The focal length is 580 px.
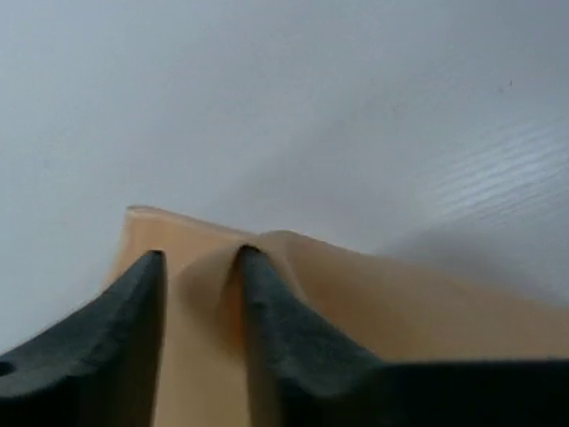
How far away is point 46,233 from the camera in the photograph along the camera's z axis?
432 mm

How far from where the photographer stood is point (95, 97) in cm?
42.4

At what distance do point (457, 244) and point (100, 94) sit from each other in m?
0.273

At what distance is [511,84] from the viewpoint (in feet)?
1.123

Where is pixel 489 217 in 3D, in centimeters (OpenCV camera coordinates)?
(11.6, 0.2, 34.3)

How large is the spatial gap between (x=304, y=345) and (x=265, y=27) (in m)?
0.335

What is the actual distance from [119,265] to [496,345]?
0.246 metres

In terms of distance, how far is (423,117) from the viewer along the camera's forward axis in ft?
1.166

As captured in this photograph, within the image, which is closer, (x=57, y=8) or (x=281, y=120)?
(x=281, y=120)

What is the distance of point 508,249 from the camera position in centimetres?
33.9

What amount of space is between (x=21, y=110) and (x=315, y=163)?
0.247m

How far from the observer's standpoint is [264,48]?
38.7cm

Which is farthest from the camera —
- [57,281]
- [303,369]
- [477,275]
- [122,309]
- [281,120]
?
[57,281]

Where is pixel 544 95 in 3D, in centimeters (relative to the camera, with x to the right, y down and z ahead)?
(14.5, -6.6, 33.7)

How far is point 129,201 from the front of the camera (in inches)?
16.22

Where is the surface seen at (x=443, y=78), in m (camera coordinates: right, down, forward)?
(0.094, -0.081, 0.353)

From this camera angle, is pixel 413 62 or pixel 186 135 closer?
pixel 413 62

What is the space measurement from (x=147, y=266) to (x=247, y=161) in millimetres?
264

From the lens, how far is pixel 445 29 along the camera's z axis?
0.354m

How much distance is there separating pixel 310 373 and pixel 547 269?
0.295 meters

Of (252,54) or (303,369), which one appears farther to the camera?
(252,54)

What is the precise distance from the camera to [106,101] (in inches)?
16.60

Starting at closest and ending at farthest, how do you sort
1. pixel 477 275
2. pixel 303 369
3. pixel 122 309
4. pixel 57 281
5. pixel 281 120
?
pixel 303 369, pixel 122 309, pixel 477 275, pixel 281 120, pixel 57 281
